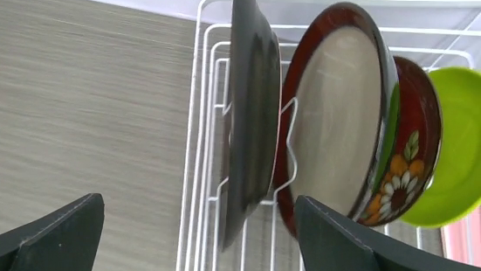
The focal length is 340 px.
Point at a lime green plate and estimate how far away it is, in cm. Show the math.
Pixel: (452, 197)
Edges: (438, 226), (467, 69)
Size in the image = sqrt((467 - 438)^2 + (226 - 69)^2) = 160 px
True size ≈ 14.2 cm
Depth = focal length * true size / size in the image = 340 * 14.2 / 160 = 30.2 cm
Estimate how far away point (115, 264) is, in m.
0.38
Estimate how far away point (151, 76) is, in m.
0.44
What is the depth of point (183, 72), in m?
0.44
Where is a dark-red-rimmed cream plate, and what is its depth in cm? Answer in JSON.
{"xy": [342, 74], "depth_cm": 27.6}
